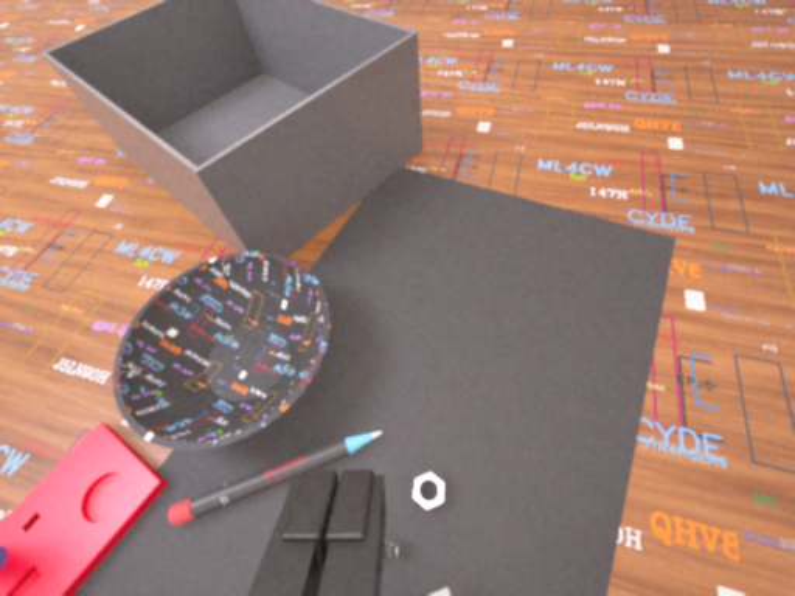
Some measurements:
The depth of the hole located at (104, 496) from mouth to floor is 0.5 cm.
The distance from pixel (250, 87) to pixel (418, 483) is 48.7 cm.
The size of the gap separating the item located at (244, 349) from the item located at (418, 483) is 7.9 cm.
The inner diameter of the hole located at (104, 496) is 2.6 cm.
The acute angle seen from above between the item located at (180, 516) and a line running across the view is 20 deg.
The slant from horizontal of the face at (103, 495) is 1 deg.
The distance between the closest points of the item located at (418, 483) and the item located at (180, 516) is 3.3 cm.
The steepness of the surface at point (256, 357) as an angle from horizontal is 0 deg.
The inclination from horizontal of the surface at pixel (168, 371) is 43 deg.
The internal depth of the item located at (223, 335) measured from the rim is 3.6 cm.
